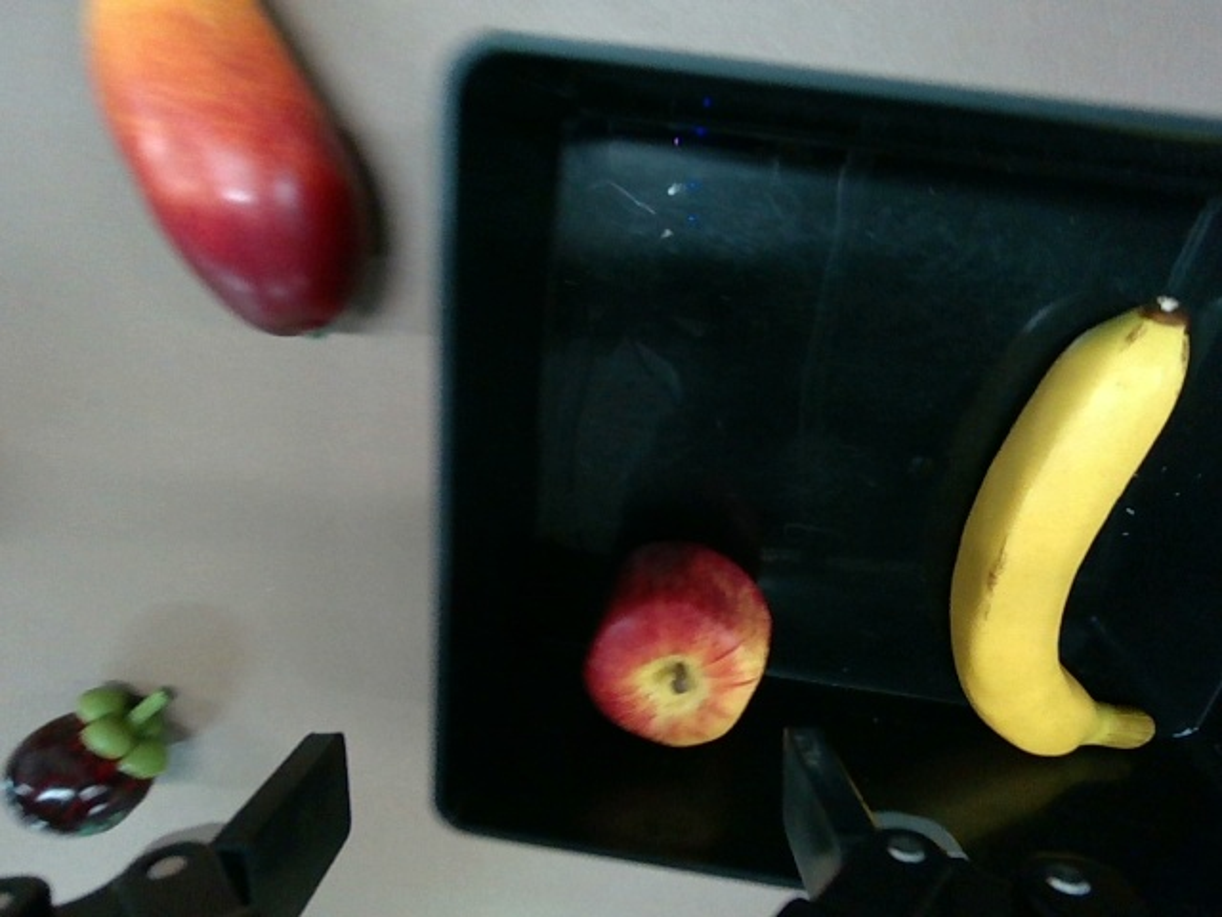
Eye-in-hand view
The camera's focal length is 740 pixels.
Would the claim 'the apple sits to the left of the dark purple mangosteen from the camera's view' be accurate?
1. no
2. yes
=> 1
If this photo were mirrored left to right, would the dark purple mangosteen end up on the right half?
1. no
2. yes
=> 2
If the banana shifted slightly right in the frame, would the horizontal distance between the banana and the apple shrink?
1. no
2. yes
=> 1
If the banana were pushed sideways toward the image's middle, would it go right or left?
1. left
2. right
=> 1
